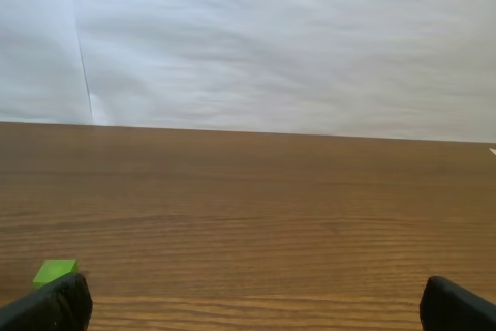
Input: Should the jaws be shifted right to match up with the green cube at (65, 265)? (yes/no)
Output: No
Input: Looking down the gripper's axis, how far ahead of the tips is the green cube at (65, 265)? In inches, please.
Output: Roughly 5.1 inches
